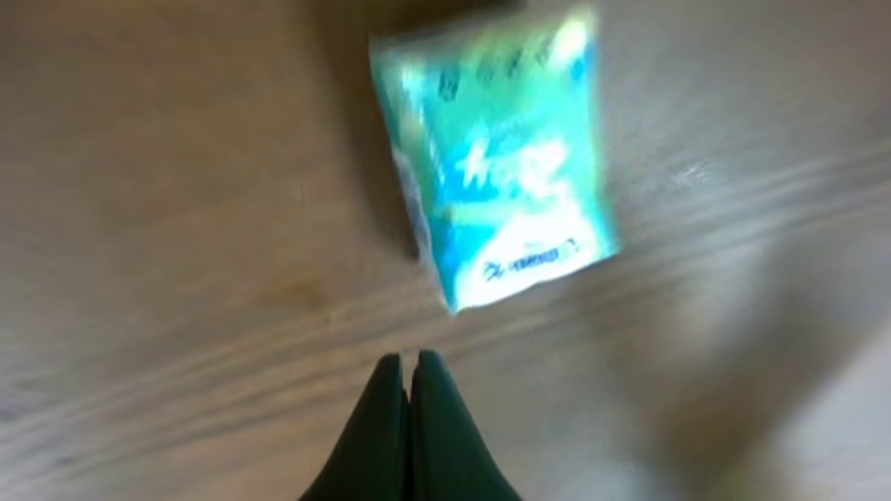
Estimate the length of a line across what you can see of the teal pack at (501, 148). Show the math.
True span ≈ 7.5 cm
Edge pixels: (480, 24), (525, 286)
Span in pixels = √((525 - 480)² + (286 - 24)²) = 266 px
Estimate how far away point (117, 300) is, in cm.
17.1
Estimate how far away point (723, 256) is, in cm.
23.1
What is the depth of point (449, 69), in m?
0.142
